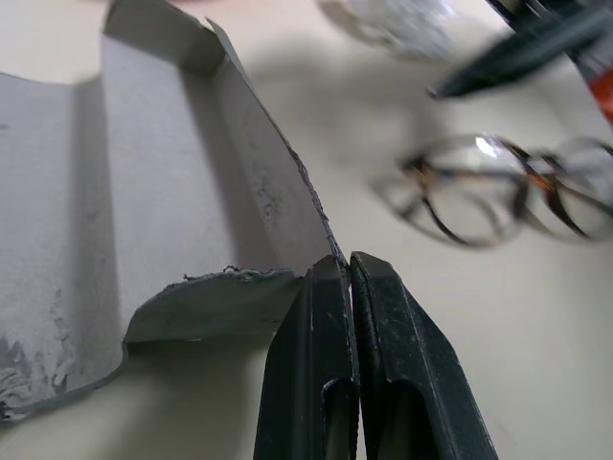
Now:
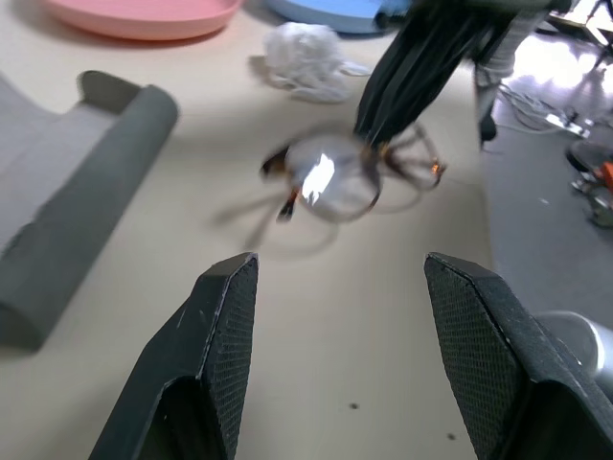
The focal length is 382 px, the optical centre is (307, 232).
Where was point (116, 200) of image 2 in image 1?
hidden
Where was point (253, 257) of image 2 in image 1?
on the gripper
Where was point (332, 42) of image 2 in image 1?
out of view
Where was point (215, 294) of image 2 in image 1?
on the gripper
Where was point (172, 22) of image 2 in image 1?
out of view
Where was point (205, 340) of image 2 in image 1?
on the gripper
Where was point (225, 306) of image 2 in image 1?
on the gripper
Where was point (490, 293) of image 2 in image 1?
on the gripper
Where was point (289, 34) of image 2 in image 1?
out of view
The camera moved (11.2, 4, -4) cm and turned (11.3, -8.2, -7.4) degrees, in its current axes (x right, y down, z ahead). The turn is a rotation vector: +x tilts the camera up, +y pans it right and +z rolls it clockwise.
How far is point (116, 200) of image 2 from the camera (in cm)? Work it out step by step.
Same point in image 1: hidden, so can't triangulate
Depth by eye ≈ 17.3 cm
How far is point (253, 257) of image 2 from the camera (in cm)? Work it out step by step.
Same point in image 1: it moves with the camera, so can't triangulate
Depth by eye ≈ 10.5 cm
